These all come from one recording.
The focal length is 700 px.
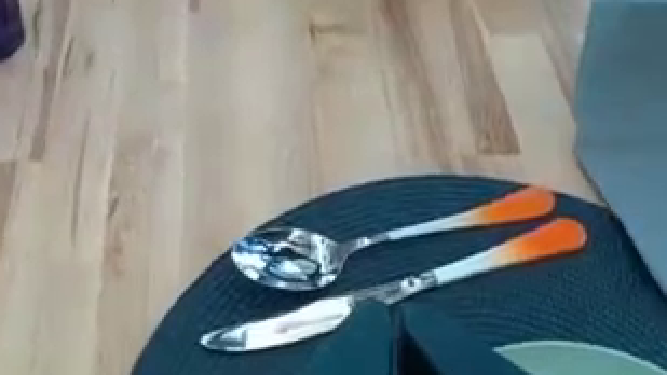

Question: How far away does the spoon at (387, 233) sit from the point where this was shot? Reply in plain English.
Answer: It's roughly 16.1 inches from the lens.

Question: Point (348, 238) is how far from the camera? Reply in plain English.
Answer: It's 16.0 inches away.

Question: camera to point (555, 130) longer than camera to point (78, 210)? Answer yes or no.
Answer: yes

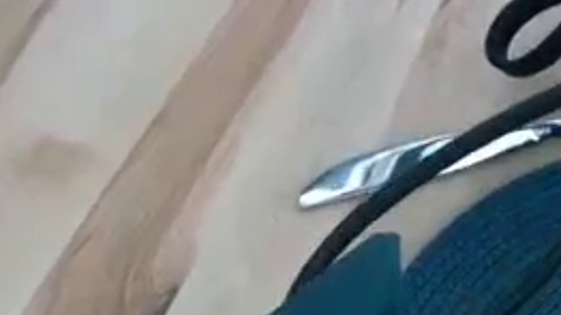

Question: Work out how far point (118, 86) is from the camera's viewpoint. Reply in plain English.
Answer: 12.0 inches or so.

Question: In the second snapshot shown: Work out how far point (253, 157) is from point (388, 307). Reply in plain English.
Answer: Looks like 8.3 inches.

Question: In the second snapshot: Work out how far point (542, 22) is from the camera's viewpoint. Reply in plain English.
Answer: It's roughly 13.2 inches from the lens.

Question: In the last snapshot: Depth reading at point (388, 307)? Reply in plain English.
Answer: Estimated at 3.4 inches.

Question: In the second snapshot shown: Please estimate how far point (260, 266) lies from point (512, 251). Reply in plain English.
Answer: About 4.1 inches apart.

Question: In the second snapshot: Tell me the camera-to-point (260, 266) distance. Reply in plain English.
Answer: Looks like 10.8 inches.

